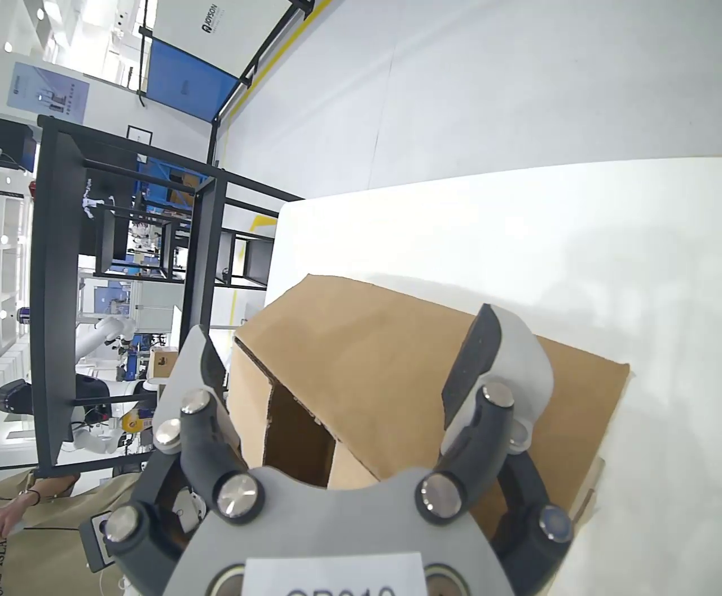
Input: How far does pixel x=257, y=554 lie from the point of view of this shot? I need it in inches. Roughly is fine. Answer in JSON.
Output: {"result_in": 2}
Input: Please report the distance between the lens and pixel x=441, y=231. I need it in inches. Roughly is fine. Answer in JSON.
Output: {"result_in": 11}
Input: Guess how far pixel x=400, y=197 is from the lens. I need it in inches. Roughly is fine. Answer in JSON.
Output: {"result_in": 13}
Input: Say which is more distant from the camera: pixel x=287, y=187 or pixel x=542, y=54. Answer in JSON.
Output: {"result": "pixel x=287, y=187"}
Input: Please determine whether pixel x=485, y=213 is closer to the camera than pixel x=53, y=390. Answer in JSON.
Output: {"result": true}
